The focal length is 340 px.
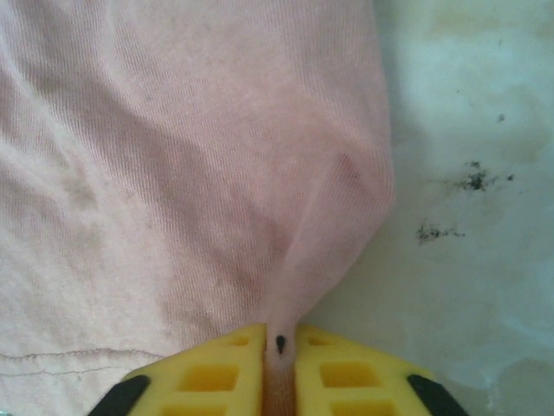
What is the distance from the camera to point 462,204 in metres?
0.086

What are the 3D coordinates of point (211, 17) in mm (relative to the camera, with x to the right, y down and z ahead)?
(-18, -52, 90)

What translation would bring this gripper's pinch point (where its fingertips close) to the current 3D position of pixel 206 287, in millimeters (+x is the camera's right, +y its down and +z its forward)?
(-22, -13, 9)

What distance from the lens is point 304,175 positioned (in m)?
0.092

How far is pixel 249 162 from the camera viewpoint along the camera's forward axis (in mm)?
96

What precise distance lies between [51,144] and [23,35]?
3.4cm

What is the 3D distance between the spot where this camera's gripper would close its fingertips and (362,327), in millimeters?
25

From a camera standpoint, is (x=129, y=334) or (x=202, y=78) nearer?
(x=202, y=78)

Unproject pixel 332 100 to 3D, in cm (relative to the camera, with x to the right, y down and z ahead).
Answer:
(1.4, -2.7, 8.3)

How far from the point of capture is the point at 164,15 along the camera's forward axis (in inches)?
3.73

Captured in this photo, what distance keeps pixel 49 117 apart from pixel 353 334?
4.48 inches

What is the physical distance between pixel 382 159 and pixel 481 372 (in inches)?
2.58

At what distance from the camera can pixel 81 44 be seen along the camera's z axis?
0.103 metres

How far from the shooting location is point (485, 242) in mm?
86

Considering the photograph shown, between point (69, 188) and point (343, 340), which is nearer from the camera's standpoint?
point (343, 340)

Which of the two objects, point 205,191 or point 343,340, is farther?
point 205,191

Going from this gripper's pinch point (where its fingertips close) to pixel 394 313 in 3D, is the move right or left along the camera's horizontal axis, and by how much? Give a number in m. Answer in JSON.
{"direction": "right", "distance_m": 0.032}

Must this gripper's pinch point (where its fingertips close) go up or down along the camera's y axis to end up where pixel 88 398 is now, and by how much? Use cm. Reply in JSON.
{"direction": "down", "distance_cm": 3.7}

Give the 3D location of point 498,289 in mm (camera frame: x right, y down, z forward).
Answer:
(58, 20, 88)

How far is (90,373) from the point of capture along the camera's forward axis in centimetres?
12.8

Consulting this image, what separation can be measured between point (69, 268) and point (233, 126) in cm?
7.7

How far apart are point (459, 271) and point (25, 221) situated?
140mm

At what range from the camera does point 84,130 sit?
10.2 centimetres

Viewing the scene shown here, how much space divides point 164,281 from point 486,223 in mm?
92

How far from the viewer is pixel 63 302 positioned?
12.0 cm
